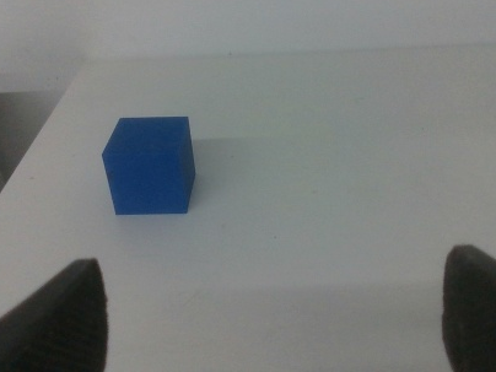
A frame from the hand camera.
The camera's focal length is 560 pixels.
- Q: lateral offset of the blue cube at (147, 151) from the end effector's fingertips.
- 7.8cm to the left
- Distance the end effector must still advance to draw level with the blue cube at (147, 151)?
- around 24.0cm
